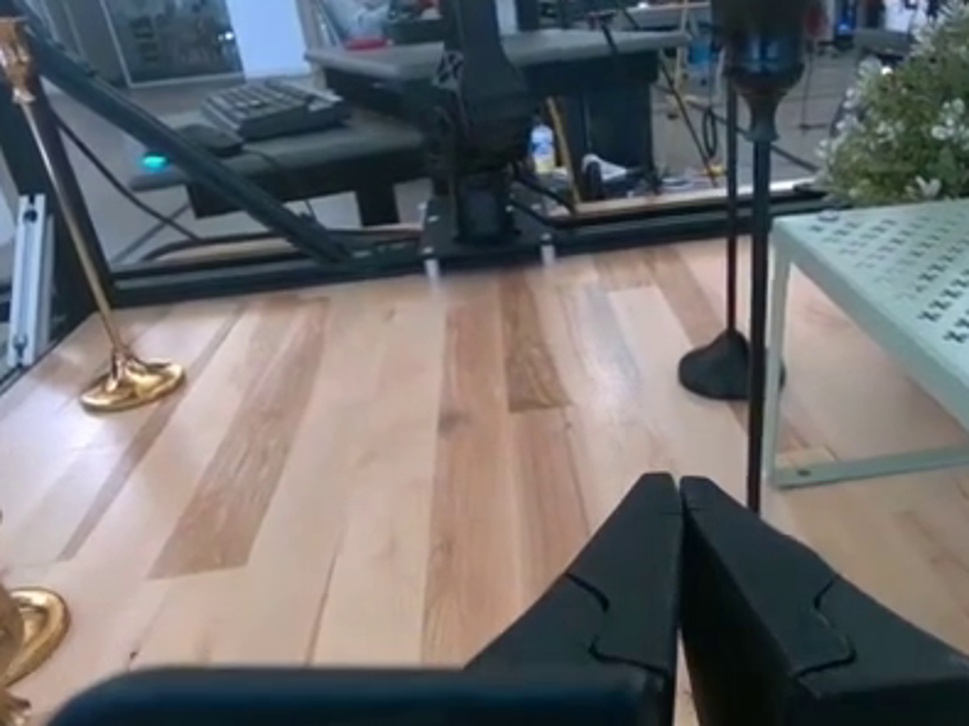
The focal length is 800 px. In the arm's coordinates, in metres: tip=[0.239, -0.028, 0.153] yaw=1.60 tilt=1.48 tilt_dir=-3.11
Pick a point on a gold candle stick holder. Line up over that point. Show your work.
Gold candle stick holder: at (42, 609)
Going straight down, the gripper lands: below the image
Gap right in the image ≈ -0.271 m
Gap up in the image ≈ 0.181 m
Image right, in the arm's axes = (cos(yaw), sin(yaw)) = (cos(1.60), sin(1.60)) = (-0.029, 1.000)
Image up, in the arm's axes = (-sin(yaw), cos(yaw)) = (-1.000, -0.029)
Move = gap right × image right + gap up × image up = -0.271 × (-0.029, 1.000) + 0.181 × (-1.000, -0.029) = (-0.173, -0.276) m
Target = tip + move = (0.239, -0.028) + (-0.173, -0.276) = (0.066, -0.304) m
Distance to move = √((-0.173)² + (-0.276)²) = 0.326 m
Lined up before the move (within 0.02 m)? 0.326 ≥ 0.02, so no
